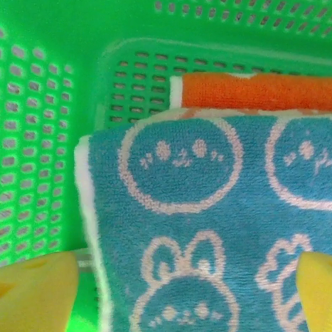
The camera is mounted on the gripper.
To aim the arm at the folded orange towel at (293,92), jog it 59 mm right and 41 mm up.
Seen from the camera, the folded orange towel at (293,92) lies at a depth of 154 mm.
